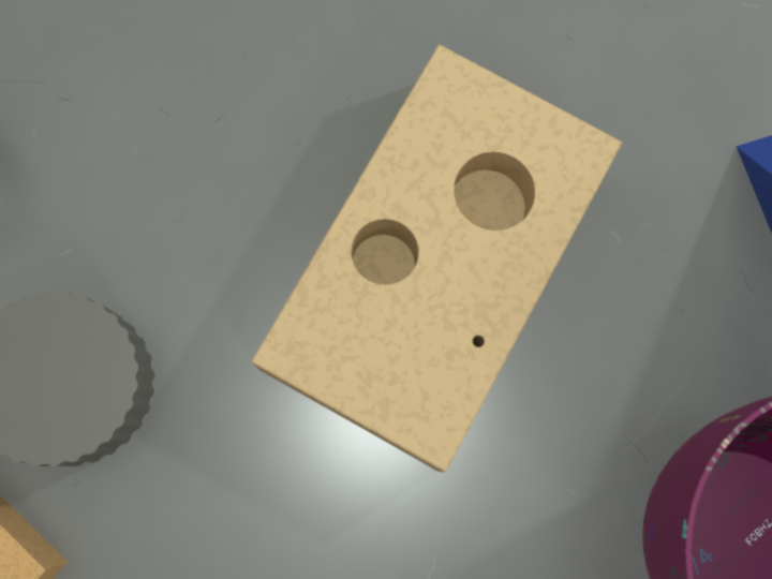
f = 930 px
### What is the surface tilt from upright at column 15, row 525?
around 0 degrees

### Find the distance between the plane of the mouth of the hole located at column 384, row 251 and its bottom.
around 22 mm

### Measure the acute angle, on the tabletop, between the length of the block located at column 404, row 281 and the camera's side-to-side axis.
around 61 degrees

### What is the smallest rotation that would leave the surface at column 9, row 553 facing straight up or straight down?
around 14 degrees

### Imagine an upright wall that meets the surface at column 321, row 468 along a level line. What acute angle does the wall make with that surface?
around 90 degrees

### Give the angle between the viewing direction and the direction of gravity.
around 11 degrees

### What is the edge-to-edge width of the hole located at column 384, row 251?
around 22 mm

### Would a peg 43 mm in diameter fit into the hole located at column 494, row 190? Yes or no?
no

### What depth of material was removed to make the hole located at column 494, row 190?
around 20 mm

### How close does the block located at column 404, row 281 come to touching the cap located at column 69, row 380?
around 36 mm

